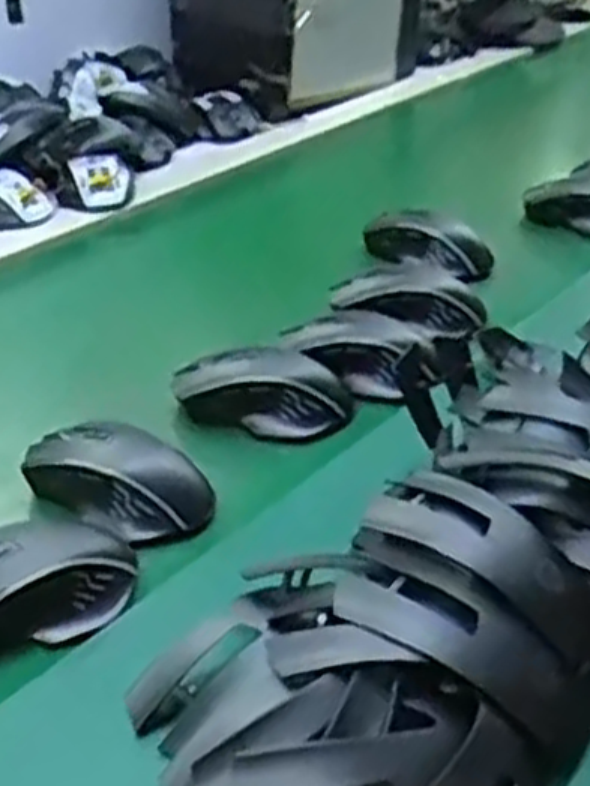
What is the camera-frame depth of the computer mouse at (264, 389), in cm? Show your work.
Opposite edges: (171, 379), (355, 406)
Real size across the line of sight ~ 12.3 cm
Size in the image = sqrt((355 - 171)**2 + (406 - 379)**2) = 186 px
Focal length ~ 1050 px
Depth = focal length * real size / size in the image = 1050 * 12.3 / 186 = 69.4 cm
